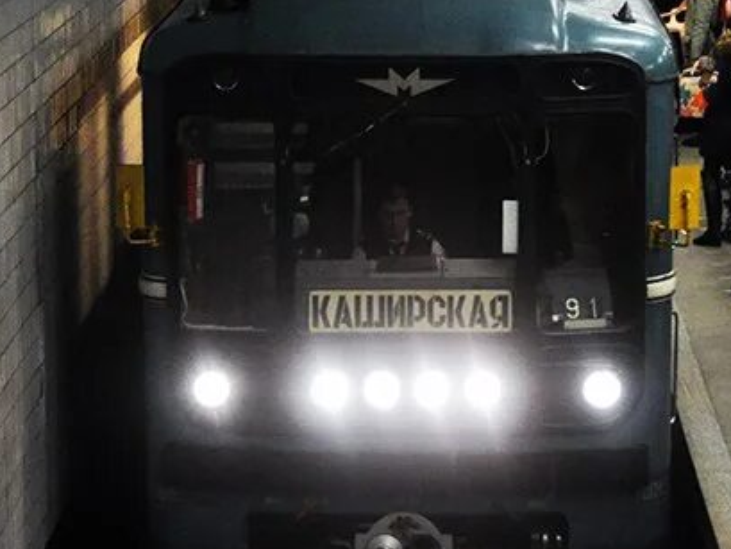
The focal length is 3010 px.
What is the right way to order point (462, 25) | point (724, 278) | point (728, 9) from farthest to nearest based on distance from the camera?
point (728, 9), point (724, 278), point (462, 25)

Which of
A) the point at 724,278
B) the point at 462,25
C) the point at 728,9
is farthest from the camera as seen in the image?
the point at 728,9

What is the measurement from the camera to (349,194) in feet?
31.3

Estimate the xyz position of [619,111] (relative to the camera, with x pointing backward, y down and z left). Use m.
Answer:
(-9.45, -0.51, -0.80)

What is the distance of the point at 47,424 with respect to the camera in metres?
10.1

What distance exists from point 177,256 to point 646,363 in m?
1.54

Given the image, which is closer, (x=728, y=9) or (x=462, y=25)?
(x=462, y=25)

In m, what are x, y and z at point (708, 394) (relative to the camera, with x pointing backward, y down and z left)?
(-14.47, 0.58, -1.66)

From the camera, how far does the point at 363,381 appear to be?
31.0 feet

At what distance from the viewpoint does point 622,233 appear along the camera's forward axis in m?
9.52

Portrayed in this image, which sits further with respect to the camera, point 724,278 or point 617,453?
point 724,278

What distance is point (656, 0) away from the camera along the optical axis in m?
23.4

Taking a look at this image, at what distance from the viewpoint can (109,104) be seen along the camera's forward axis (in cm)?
1174

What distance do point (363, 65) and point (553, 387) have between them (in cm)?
118

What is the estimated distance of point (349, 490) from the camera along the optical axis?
31.4ft

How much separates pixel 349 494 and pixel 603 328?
966mm

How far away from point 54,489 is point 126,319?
6.24ft

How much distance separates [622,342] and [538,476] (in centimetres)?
50

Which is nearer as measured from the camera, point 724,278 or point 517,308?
point 517,308

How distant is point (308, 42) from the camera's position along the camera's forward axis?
9438 mm

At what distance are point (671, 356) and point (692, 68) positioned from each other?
32.2ft

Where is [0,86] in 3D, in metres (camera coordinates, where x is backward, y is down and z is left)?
(-9.04, -0.56, 1.09)

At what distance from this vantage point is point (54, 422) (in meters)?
10.3
